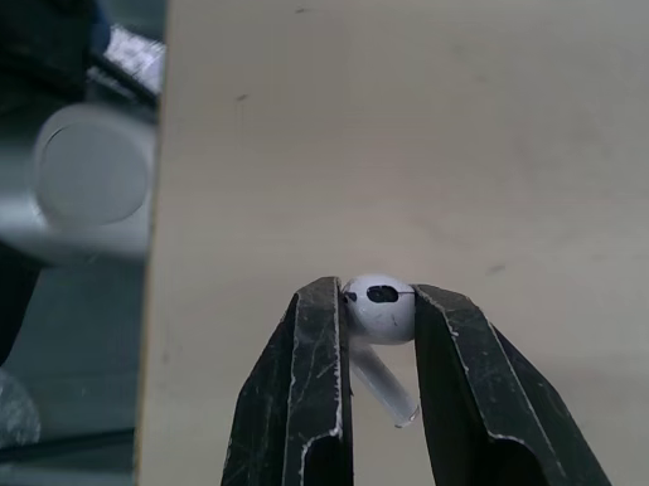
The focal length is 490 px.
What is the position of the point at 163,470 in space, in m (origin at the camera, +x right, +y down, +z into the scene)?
(-0.035, 0.049, 0.107)

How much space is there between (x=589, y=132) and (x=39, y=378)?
0.96 m

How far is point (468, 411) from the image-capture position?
63mm

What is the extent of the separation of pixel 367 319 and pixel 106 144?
0.23 meters

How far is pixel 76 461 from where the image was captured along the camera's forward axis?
810mm

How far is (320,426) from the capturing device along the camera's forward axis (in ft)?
0.20

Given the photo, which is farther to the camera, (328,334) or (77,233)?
(77,233)

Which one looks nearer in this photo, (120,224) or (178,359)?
(178,359)

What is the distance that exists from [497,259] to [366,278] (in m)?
0.03

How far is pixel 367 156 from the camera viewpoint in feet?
0.38

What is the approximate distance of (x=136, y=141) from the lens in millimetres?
272

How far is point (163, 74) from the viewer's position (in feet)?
0.41

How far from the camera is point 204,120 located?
0.398 ft

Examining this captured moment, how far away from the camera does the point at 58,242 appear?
0.27 metres

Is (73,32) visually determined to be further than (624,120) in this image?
Yes

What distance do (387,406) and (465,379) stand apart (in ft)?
0.12

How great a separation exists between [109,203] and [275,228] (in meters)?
0.19

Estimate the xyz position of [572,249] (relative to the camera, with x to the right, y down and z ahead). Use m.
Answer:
(0.055, 0.002, 0.107)

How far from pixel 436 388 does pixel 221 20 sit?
10.2 centimetres

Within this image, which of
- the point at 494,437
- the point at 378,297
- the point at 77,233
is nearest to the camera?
the point at 494,437

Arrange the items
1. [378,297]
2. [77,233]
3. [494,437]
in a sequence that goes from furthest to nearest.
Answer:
[77,233]
[378,297]
[494,437]

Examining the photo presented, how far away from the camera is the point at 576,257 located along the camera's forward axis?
0.11 m

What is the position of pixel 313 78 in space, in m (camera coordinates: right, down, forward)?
(-0.003, -0.040, 0.121)
